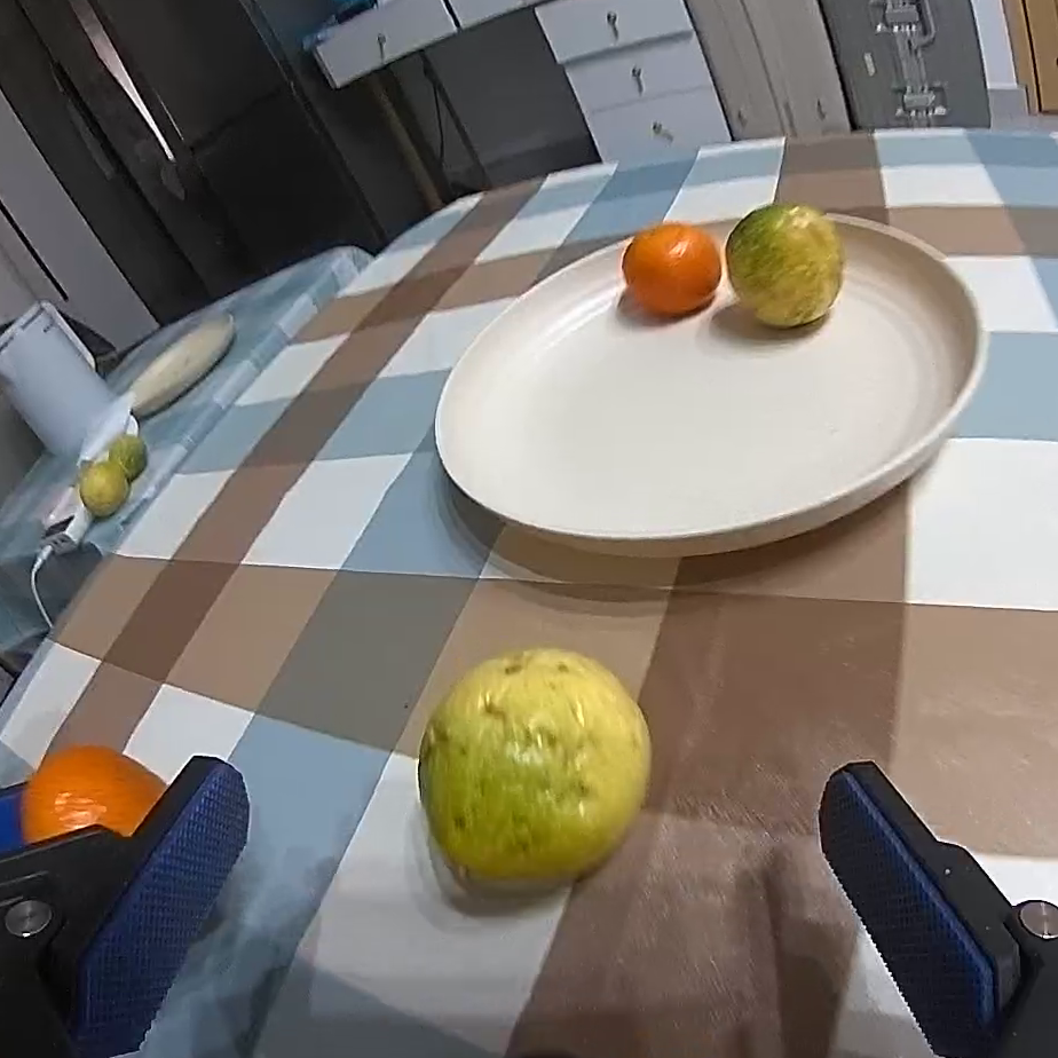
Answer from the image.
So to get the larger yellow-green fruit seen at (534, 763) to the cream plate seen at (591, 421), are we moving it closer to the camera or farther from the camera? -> farther
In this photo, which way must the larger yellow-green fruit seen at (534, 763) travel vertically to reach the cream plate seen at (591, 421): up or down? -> up
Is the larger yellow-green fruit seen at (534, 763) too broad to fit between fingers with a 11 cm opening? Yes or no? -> no
